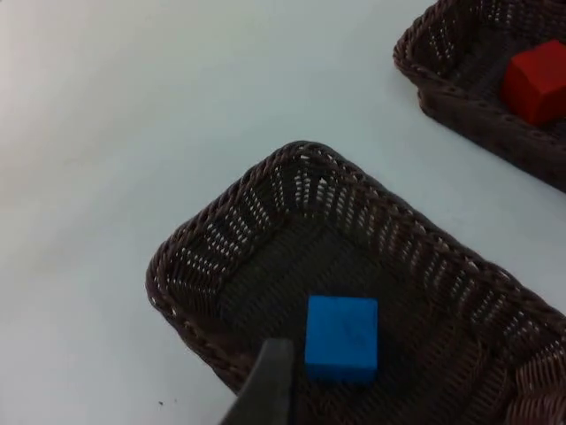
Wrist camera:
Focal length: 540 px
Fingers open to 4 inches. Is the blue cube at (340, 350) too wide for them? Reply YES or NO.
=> NO
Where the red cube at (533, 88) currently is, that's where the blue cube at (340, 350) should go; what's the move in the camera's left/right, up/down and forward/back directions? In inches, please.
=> right: 6.9 inches, up: 8.0 inches, forward: 3.9 inches
